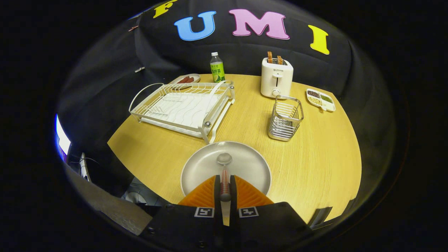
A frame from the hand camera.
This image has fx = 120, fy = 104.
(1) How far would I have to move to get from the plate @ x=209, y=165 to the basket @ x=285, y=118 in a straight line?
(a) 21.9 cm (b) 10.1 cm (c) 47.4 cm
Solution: (a)
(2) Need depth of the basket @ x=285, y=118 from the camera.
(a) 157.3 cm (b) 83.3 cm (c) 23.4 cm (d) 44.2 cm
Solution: (c)
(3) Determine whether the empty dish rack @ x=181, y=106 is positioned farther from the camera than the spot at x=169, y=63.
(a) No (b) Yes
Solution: (a)
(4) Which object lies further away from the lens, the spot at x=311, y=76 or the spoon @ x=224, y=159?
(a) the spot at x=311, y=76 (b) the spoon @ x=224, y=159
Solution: (a)
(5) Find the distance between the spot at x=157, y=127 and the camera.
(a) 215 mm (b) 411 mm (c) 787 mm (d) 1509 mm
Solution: (b)
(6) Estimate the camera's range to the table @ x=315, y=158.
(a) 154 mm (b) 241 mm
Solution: (b)
